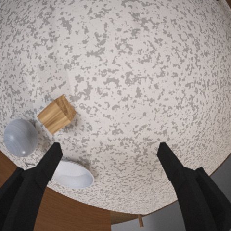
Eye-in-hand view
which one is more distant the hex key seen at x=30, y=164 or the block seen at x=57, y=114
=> hex key
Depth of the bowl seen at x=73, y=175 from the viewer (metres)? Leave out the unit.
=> 0.209
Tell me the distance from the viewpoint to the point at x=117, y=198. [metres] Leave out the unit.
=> 0.282
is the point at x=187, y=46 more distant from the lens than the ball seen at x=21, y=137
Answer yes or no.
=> Yes.
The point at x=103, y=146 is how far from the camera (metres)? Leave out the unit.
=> 0.185
